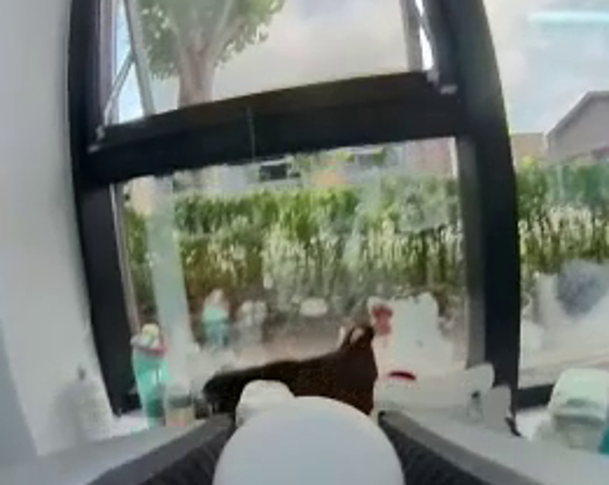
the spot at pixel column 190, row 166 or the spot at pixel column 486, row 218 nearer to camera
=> spot at pixel column 486, row 218
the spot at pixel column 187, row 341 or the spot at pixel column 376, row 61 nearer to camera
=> spot at pixel column 376, row 61
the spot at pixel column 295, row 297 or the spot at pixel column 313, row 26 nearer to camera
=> spot at pixel column 313, row 26
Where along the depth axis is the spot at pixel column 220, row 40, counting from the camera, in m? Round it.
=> 0.81
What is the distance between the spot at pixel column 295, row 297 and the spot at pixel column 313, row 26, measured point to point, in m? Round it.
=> 0.70
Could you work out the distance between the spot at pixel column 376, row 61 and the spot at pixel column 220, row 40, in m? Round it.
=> 0.40
